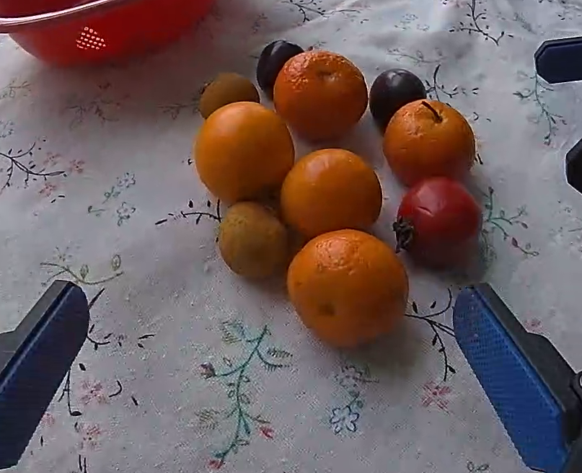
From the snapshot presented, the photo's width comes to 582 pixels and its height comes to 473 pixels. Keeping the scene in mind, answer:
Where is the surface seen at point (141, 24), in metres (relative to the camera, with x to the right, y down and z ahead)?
(-0.079, -0.109, 0.205)

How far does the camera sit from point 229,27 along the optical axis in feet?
0.824

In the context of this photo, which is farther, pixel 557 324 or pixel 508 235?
pixel 508 235

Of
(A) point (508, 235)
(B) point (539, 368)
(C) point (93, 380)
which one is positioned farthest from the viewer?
(A) point (508, 235)

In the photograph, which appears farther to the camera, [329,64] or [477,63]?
[477,63]

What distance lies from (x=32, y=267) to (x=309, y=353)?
0.115m

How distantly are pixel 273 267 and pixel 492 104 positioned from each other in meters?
0.147

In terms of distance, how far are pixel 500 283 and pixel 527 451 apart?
0.307 ft

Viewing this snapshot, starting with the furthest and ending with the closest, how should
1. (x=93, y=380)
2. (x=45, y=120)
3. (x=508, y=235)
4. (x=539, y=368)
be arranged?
(x=45, y=120) > (x=508, y=235) > (x=93, y=380) > (x=539, y=368)

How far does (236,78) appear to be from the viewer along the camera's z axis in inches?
7.52

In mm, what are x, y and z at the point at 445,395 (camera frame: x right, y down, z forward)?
(51, 55, 137)

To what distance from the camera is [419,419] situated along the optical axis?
134mm

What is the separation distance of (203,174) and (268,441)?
9.7 centimetres

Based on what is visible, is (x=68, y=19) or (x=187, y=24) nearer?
(x=68, y=19)

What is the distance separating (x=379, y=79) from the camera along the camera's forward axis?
0.191 meters

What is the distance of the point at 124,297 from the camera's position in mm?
157

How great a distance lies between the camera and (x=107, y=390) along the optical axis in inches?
5.45

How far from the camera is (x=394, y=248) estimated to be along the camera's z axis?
16.7 centimetres

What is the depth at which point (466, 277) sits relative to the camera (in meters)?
0.160

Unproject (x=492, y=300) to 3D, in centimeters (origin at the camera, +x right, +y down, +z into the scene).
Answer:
(5.0, 1.8, 10.4)

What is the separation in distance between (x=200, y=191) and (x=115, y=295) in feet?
0.184

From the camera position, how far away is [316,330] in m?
0.135

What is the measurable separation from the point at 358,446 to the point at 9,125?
0.781 ft
